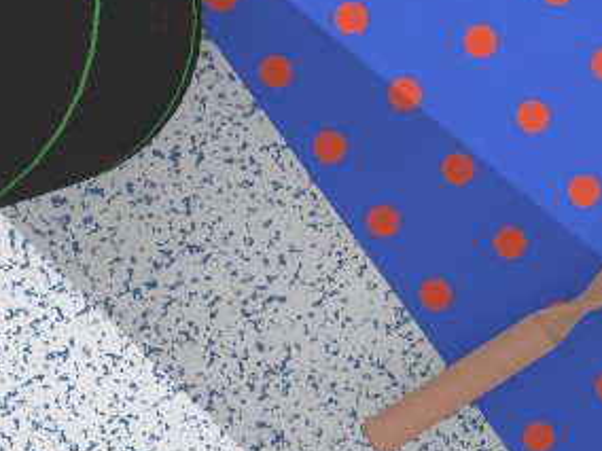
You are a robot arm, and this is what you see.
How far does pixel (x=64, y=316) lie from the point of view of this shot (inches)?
8.1 in.

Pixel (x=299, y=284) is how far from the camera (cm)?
20.1 cm.

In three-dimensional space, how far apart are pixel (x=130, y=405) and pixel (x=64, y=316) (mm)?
18 mm.

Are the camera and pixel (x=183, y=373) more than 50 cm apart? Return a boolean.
False

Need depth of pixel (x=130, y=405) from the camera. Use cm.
20.6 cm.

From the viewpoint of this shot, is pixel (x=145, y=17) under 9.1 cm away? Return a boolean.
False

